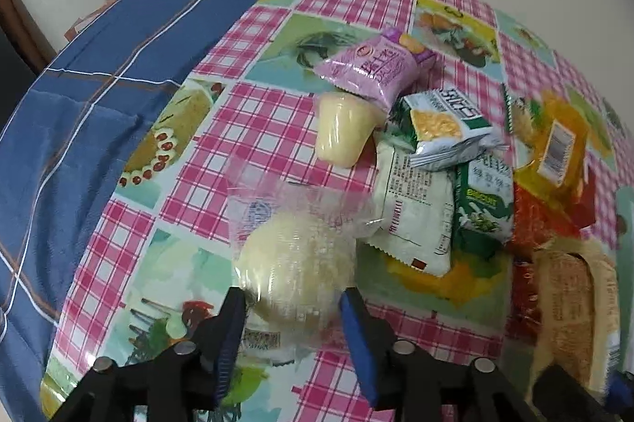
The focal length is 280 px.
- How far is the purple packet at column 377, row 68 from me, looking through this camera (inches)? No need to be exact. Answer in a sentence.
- The purple packet at column 377, row 68 is at a depth of 7 inches.
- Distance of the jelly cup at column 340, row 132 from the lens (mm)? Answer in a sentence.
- Measured from the camera, the jelly cup at column 340, row 132 is 155 millimeters away.
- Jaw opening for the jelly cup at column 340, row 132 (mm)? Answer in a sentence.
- The jelly cup at column 340, row 132 has a width of 34 millimeters.
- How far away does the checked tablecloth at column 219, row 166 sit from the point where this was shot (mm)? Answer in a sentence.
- The estimated depth of the checked tablecloth at column 219, row 166 from the camera is 178 millimeters.
